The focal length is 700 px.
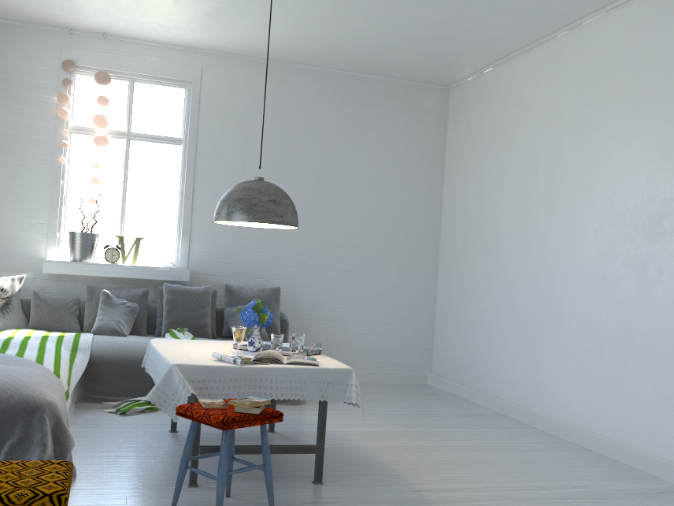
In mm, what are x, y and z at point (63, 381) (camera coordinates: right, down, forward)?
(-1899, 888, 4775)

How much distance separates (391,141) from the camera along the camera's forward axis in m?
8.51

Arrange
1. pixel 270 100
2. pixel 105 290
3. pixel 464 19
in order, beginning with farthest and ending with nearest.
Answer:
pixel 270 100, pixel 105 290, pixel 464 19

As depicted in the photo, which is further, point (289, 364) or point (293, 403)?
point (293, 403)

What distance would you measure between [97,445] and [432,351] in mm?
4799

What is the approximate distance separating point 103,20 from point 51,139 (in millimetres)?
1366

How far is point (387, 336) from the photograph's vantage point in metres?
8.49

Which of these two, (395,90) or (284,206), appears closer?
(284,206)

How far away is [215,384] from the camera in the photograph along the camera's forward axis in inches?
159

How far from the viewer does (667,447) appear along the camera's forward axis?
5.03 meters

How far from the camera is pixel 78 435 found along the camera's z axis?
196 inches

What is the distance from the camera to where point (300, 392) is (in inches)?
165

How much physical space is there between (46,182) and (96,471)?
406cm

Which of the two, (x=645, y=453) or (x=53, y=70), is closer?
(x=645, y=453)

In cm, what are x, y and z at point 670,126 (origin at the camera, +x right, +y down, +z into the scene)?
(245, -93, 523)

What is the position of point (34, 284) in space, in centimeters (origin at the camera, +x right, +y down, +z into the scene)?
(-319, 34, 724)

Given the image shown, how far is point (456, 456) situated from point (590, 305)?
70.4 inches

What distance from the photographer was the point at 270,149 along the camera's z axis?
26.4ft

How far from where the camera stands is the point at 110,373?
242 inches

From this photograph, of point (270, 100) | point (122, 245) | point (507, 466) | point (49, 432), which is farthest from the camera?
point (270, 100)

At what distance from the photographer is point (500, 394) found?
7.12 m

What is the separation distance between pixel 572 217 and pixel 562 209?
0.18m

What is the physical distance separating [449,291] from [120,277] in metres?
3.77
